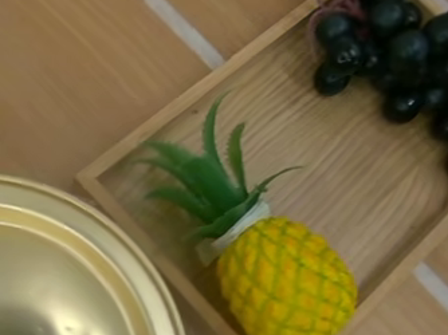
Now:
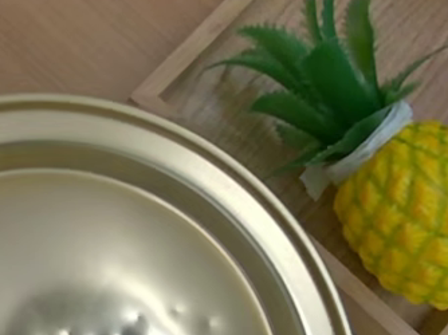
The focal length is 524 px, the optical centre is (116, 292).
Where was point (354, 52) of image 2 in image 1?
[231, 163]
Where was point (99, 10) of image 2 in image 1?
[65, 110]
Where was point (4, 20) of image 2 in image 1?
out of view
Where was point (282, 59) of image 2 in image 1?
[175, 164]
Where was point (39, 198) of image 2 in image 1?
out of view
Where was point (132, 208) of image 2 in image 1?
[48, 255]
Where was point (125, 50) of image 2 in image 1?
[80, 141]
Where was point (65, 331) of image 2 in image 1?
out of view
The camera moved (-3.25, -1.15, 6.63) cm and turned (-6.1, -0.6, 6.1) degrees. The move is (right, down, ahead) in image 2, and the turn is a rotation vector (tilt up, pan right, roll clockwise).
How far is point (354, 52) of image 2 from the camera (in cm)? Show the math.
Match in image 1: (231, 163)
Lens distortion: small
Corrected for the turn = (231, 163) rotated by (6.1, 0.6, -6.1) degrees = (223, 89)
Parallax in x = 223 - 354 = -131 px
Pixels from centre = 223 - 116 = 107 px
Depth = (focal length * move right - pixels from centre * move ahead) / parallax = (524 * (-3.25) - 107 * 6.63) / (-131) = (-1703 - 709.41) / (-131) = -2412.41 / (-131) = 18.4 cm
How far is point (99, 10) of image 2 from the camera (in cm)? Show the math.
Match in image 1: (65, 110)
Lens distortion: small
Corrected for the turn = (65, 110) rotated by (6.1, 0.6, -6.1) degrees = (46, 52)
Parallax in x = 46 - 99 = -53 px
Pixels from centre = 46 - 116 = -70 px
Depth = (focal length * move right - pixels from centre * move ahead) / parallax = (524 * (-3.25) - (-70) * 6.63) / (-53) = (-1703 - (-464.1)) / (-53) = -1238.9 / (-53) = 23.4 cm
